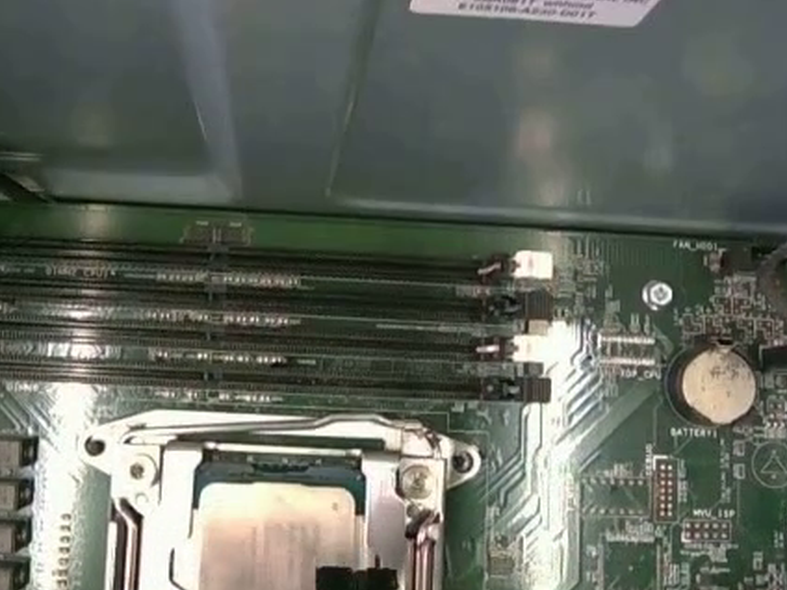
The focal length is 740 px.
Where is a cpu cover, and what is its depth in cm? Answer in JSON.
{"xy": [151, 520], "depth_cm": 18.0}
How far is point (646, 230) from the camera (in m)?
0.198
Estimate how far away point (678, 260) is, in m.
0.198
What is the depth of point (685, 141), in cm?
13.7
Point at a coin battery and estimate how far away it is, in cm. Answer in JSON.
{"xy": [708, 386], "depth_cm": 18.9}
